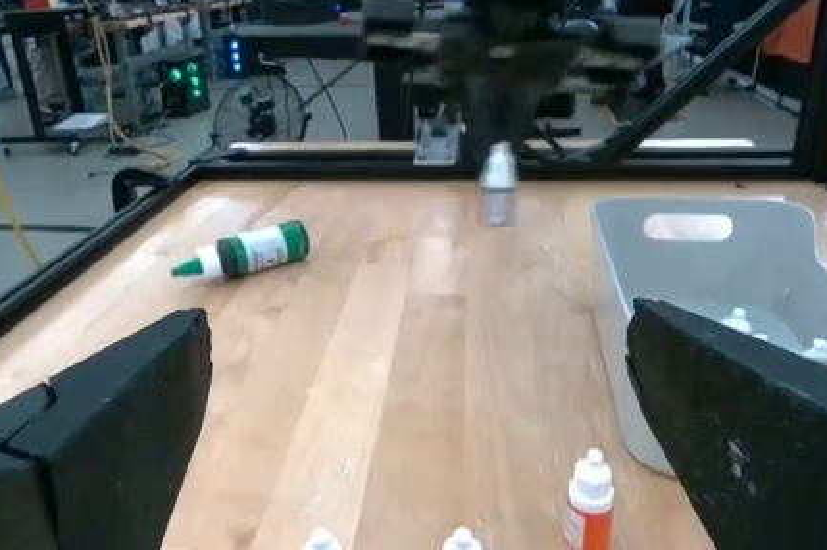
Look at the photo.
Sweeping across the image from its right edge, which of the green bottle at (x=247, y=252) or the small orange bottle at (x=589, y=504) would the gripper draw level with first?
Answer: the small orange bottle
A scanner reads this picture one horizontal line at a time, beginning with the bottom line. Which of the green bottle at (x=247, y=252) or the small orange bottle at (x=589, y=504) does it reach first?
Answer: the small orange bottle
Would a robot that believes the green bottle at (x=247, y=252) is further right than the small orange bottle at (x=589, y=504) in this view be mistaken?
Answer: yes
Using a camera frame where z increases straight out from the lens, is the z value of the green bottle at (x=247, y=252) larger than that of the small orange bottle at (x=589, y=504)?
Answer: yes
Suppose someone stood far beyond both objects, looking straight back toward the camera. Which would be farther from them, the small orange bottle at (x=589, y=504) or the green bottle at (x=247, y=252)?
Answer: the small orange bottle
